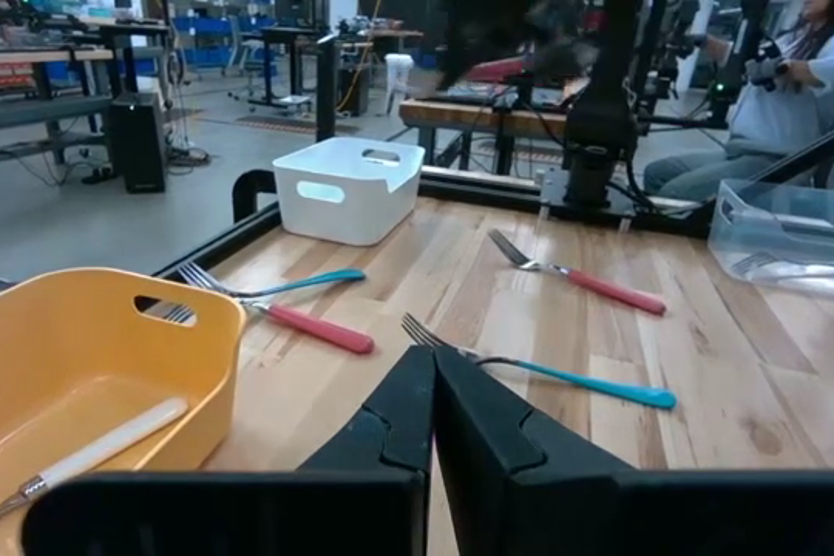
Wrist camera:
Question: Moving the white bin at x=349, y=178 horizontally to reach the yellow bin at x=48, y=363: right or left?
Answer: left

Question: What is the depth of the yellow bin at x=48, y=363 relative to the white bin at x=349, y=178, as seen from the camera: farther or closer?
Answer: closer

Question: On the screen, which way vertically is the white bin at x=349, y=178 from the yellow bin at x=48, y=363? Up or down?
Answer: up

